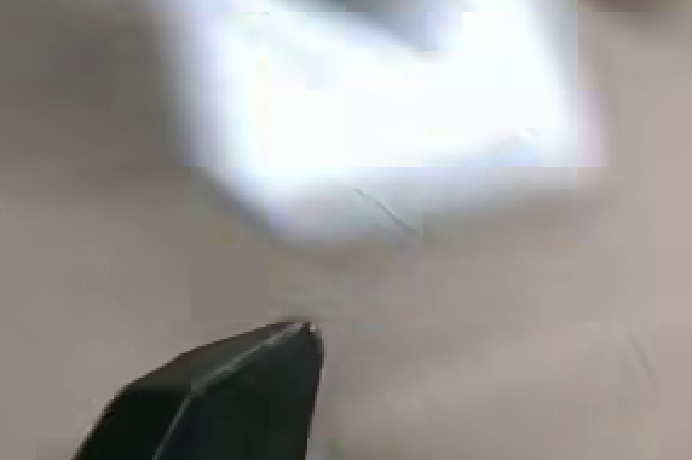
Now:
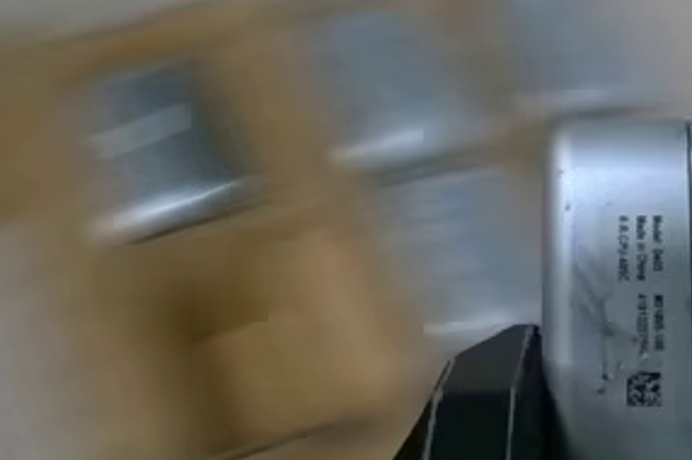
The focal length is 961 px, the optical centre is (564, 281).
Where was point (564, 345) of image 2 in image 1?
moved
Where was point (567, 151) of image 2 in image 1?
moved
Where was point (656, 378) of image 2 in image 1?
moved
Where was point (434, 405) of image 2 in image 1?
on the gripper
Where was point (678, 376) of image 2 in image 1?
moved
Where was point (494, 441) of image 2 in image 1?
on the gripper
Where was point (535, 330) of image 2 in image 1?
on the gripper
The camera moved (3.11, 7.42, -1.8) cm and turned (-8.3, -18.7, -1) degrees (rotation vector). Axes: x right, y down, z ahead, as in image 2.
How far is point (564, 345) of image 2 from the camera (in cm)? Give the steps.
Same point in image 1: it moved, so can't triangulate
Depth ~ 8.9 cm
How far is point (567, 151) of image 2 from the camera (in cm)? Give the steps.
Same point in image 1: it moved, so can't triangulate
Depth ~ 9.4 cm
